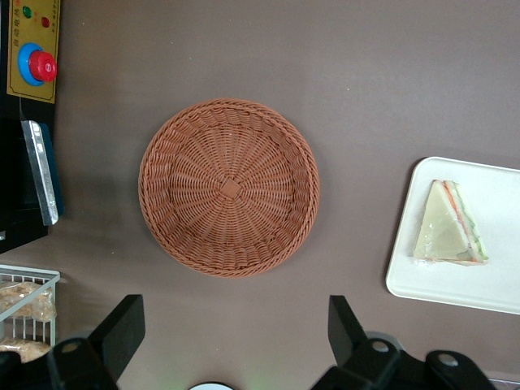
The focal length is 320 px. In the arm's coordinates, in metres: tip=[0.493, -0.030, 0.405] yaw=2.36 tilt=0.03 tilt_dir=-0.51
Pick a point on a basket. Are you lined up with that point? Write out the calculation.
Basket: at (228, 188)
Where the gripper would land: (260, 190)
Gap right in the picture ~ -0.056 m
Gap up in the picture ~ 0.004 m
Picture right, in the arm's axes = (cos(yaw), sin(yaw)) = (cos(2.36), sin(2.36)) = (-0.710, 0.704)
Picture up, in the arm's axes = (-sin(yaw), cos(yaw)) = (-0.704, -0.710)
Move = gap right * picture right + gap up * picture up = -0.056 * (-0.710, 0.704) + 0.004 * (-0.704, -0.710) = (0.037, -0.042) m
Target = tip + move = (0.493, -0.030) + (0.037, -0.042) = (0.530, -0.072) m
Distance to move = sqrt(0.037**2 + (-0.042)**2) = 0.056 m
Lined up (within 0.02 m)? 0.056 >= 0.02, so no
